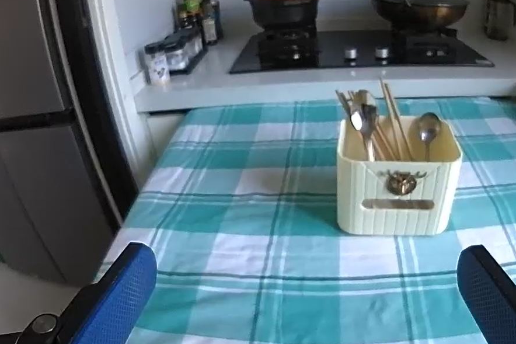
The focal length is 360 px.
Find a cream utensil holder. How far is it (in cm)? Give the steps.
Pixel: (380, 196)
Opposite edges: (337, 176), (458, 176)
Apparent size = 458 − 337 = 121 px
Physical size ≈ 15.8 cm
Depth = focal length × physical size / apparent size = 360 × 15.8 / 121 = 47.0 cm
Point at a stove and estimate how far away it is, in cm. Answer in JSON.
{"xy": [279, 48], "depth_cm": 106.3}
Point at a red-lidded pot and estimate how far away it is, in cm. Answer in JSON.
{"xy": [283, 6], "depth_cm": 99.9}
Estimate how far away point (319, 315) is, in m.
0.385
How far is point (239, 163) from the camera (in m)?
0.674
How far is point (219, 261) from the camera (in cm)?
46.4
